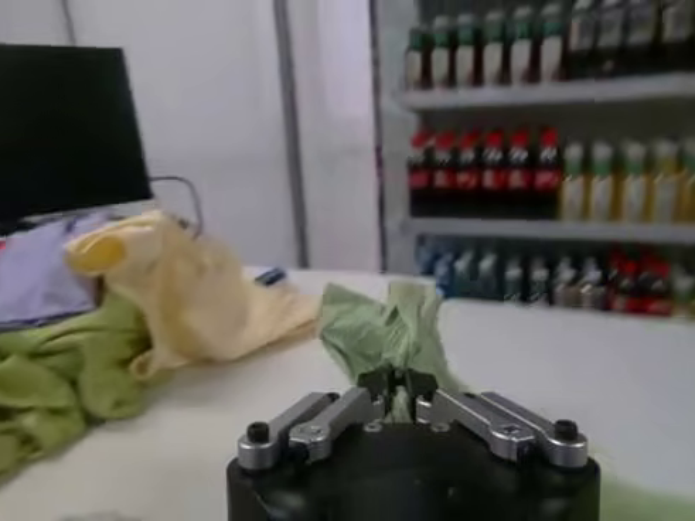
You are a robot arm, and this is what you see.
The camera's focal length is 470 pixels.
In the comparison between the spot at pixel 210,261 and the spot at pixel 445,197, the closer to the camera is the spot at pixel 210,261.
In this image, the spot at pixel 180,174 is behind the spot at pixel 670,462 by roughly 2.2m.
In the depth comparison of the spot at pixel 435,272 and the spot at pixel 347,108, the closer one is the spot at pixel 435,272.
